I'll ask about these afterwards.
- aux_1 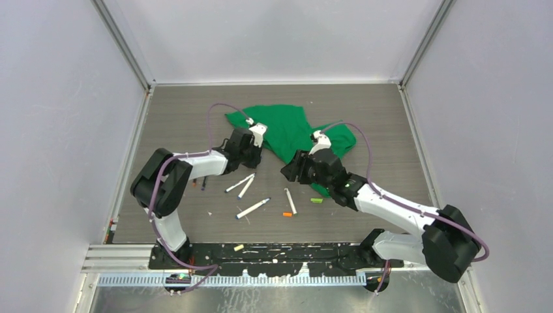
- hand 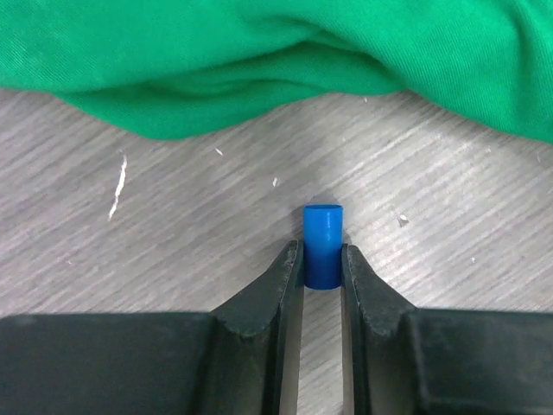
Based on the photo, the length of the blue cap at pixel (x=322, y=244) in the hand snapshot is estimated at 32 mm.
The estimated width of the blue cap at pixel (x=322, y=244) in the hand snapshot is 14 mm.
